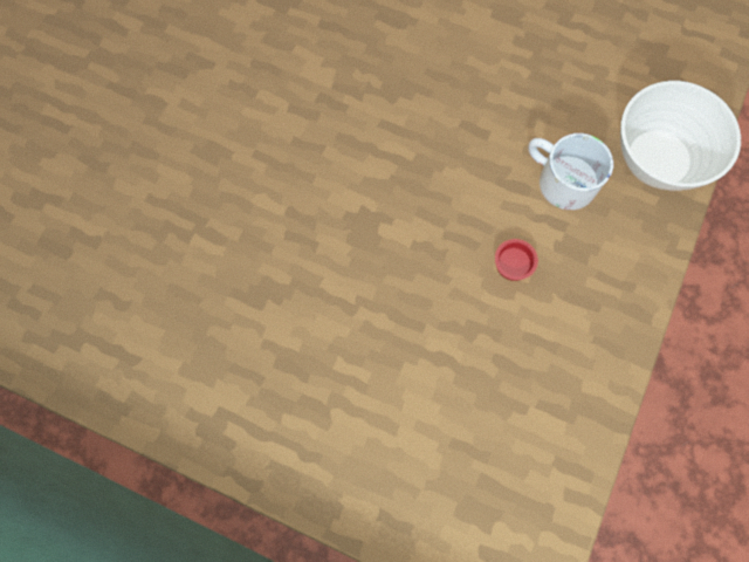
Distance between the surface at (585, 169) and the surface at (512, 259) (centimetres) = 15.5
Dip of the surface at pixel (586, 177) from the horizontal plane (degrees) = 0
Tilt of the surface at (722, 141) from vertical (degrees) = 20
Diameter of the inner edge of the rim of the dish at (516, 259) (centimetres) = 4.3
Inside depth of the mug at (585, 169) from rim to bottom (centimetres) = 5.4
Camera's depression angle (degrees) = 73
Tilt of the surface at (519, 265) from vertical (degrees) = 90
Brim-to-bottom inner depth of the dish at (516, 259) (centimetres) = 1.4
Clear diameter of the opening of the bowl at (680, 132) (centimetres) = 13.1
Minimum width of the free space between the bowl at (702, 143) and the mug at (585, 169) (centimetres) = 1.7
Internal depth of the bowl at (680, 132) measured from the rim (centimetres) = 6.5
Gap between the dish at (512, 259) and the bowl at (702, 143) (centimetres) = 15.0
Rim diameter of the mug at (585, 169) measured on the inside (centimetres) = 6.9
